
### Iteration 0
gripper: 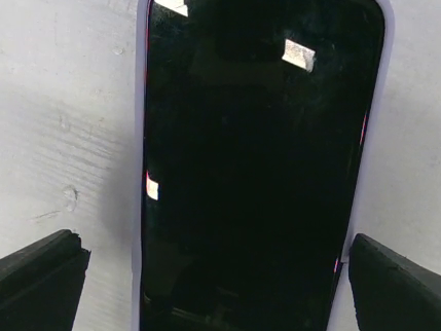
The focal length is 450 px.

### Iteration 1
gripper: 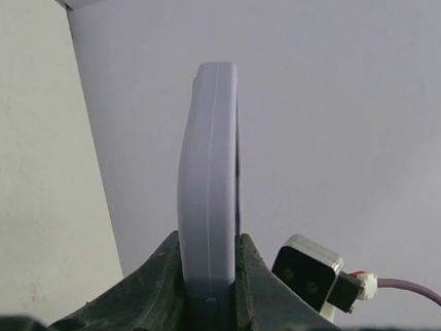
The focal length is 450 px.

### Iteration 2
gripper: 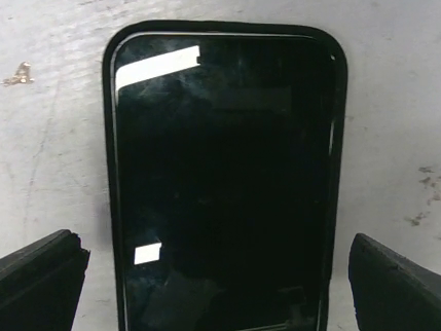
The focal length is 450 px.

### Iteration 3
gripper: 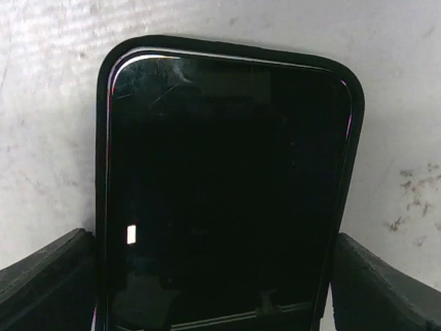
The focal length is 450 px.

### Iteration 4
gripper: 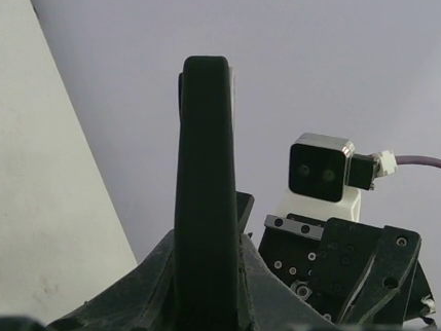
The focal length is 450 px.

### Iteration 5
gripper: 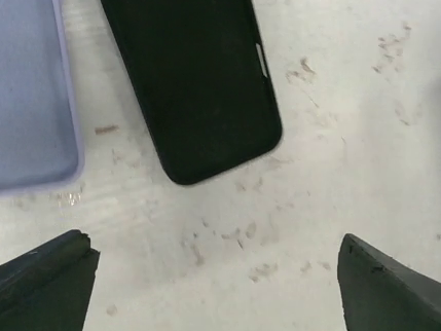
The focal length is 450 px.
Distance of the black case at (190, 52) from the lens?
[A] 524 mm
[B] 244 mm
[B] 244 mm

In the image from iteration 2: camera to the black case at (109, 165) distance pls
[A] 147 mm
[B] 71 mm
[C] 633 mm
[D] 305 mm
[A] 147 mm

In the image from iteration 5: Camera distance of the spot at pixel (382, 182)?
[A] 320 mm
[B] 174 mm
[A] 320 mm

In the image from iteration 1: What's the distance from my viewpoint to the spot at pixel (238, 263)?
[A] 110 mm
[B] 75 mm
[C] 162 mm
[A] 110 mm

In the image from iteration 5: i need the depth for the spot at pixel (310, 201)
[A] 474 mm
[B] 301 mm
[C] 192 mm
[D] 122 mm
[B] 301 mm

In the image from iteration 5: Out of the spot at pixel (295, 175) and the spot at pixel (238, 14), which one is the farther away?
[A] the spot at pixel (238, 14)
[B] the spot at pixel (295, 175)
[B] the spot at pixel (295, 175)

